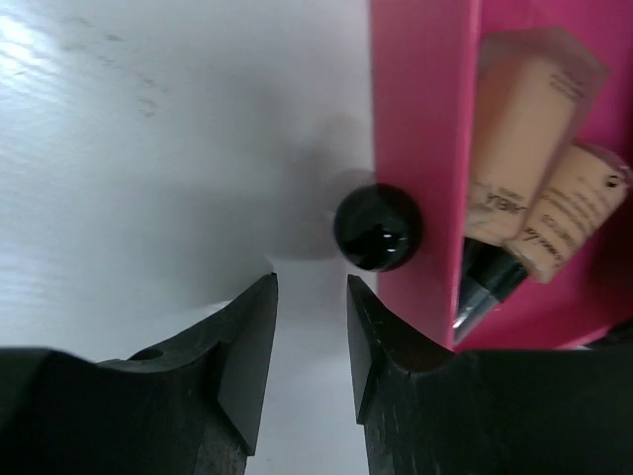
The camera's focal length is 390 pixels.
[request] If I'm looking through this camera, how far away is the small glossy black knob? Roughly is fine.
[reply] 0.12 m
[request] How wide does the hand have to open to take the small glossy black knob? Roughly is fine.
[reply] 0.03 m
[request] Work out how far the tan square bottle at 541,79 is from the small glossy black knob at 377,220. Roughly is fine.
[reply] 0.07 m
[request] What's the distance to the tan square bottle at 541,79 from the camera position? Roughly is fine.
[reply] 0.13 m
